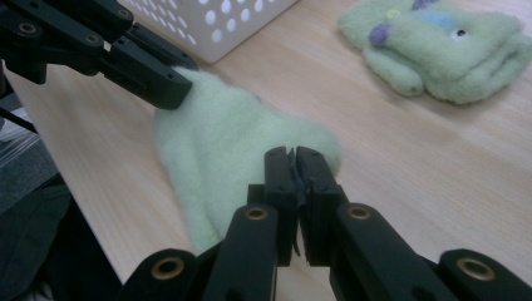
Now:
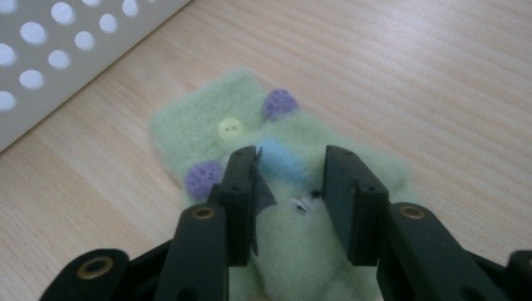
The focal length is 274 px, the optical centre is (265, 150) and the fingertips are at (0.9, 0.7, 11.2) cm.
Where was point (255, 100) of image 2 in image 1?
[407, 2]
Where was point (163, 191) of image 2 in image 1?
[346, 55]
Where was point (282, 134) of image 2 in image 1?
[431, 11]
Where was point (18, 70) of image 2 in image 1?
out of view
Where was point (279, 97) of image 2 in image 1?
out of view
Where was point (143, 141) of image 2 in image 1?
[328, 33]
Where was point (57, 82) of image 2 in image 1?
[269, 8]
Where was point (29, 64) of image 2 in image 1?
out of view
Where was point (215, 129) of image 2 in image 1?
[384, 14]
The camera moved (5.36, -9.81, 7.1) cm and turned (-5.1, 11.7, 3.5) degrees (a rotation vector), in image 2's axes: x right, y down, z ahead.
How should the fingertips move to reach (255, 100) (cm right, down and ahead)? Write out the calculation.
Match in image 1: (407, 2)
Lens distortion: small
Corrected for the turn = (407, 2) rotated by (5.1, -11.7, -3.5) degrees = (338, -25)
Disparity in y = -25 − 100 = -125 px
Pixels from centre = -25 − 150 = -175 px
Depth = (focal length × move down − pixels from centre × move ahead) / disparity = (274 × (-9.81) − (-175) × 7.1) / (-125) = (-2687.94 − (-1242.5)) / (-125) = -1445.44 / (-125) = 11.6 cm
Right of the camera = (x − centre x) × depth / focal length = (255 − 265) × 11.6 / 274 = -0.4 cm
Down from the camera = (y − centre y) × depth / focal length = (100 − 150) × 11.6 / 274 = -2.1 cm
Offset = (right, down, depth) − fingertips = (-0.4, -2.1, 11.6) − (0.9, 0.7, 11.2) = (-1.3, -2.8, 0.4) cm
Between the fingers? no
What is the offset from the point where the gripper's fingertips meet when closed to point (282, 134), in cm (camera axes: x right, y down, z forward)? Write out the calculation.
Match in image 1: (431, 11)
Lens distortion: small
Corrected for the turn = (431, 11) rotated by (5.1, -11.7, -3.5) degrees = (359, -14)
Disparity in y = -14 − 134 = -148 px
Pixels from centre = -14 − 150 = -164 px
Depth = (focal length × move down − pixels from centre × move ahead) / disparity = (274 × (-9.81) − (-164) × 7.1) / (-148) = (-2687.94 − (-1164.4)) / (-148) = -1523.54 / (-148) = 10.3 cm
Right of the camera = (x − centre x) × depth / focal length = (282 − 265) × 10.3 / 274 = 0.6 cm
Down from the camera = (y − centre y) × depth / focal length = (134 − 150) × 10.3 / 274 = -0.6 cm
Offset = (right, down, depth) − fingertips = (0.6, -0.6, 10.3) − (0.9, 0.7, 11.2) = (-0.3, -1.3, -0.9) cm
Between the fingers? maybe
